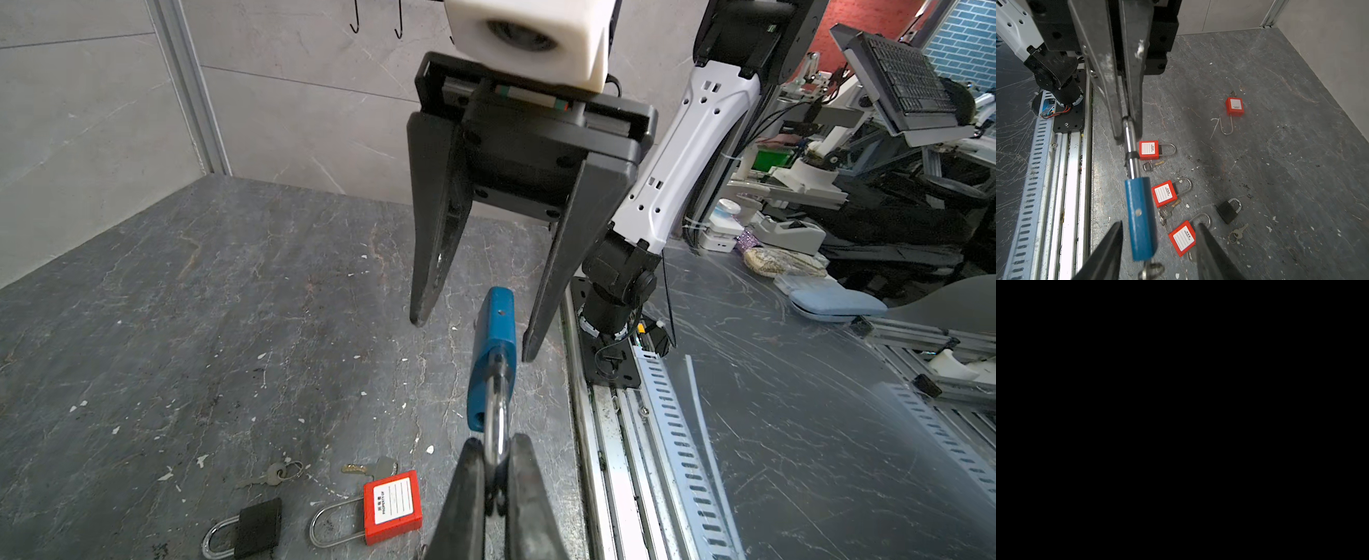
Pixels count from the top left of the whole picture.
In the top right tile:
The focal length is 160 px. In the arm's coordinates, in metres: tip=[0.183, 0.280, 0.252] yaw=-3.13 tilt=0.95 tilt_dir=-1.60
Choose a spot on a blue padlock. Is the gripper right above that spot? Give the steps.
Blue padlock: at (1138, 217)
Spot straight below the gripper: (1157, 230)
Gap right in the picture ≈ -0.011 m
Gap up in the picture ≈ 0.005 m
Picture right, in the arm's axes = (cos(yaw), sin(yaw)) = (cos(-3.13), sin(-3.13)) = (-1.000, -0.012)
Picture up, in the arm's axes = (-sin(yaw), cos(yaw)) = (0.012, -1.000)
Move = gap right × picture right + gap up × picture up = -0.011 × (-1.000, -0.012) + 0.005 × (0.012, -1.000) = (0.011, -0.005) m
Target = tip + move = (0.183, 0.280) + (0.011, -0.005) = (0.194, 0.275) m
Length of the move = √(0.011² + (-0.005)²) = 0.012 m
Lined up (within 0.02 m)? 0.012 < 0.02, so yes
